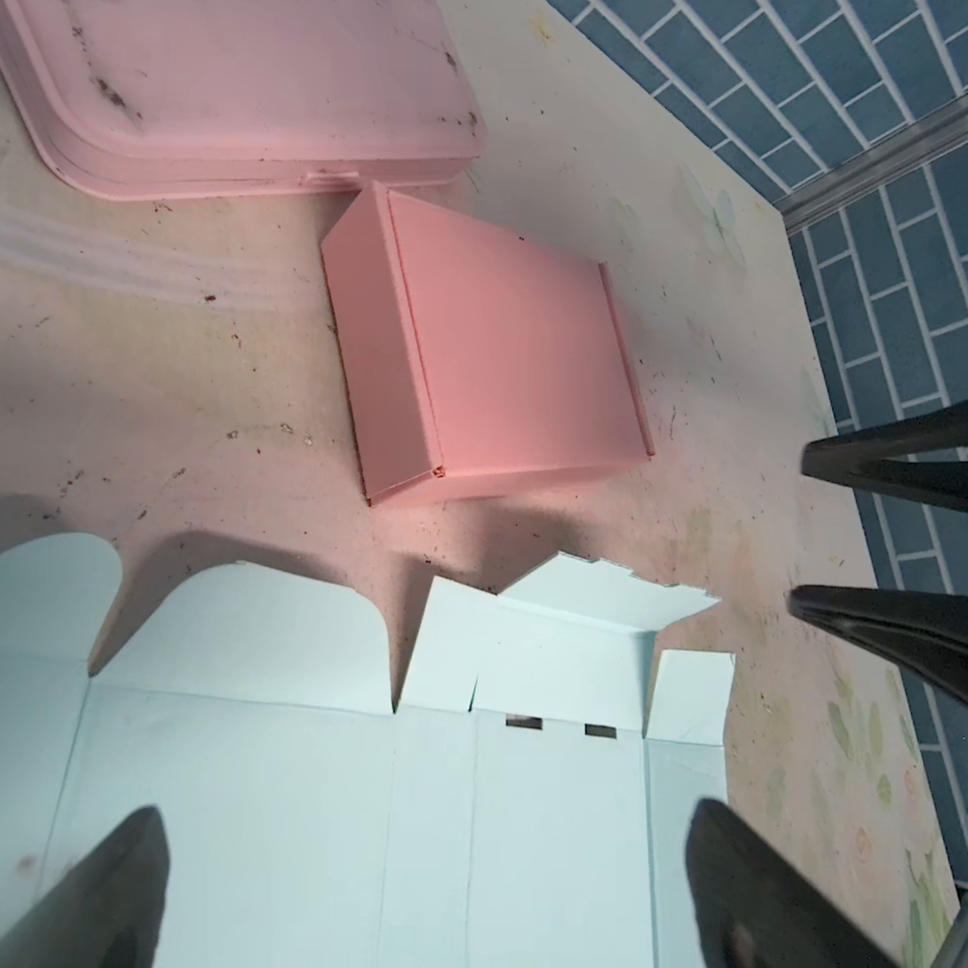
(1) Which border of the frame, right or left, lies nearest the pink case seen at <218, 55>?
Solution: Left.
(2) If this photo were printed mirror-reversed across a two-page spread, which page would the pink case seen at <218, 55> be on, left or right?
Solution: Right.
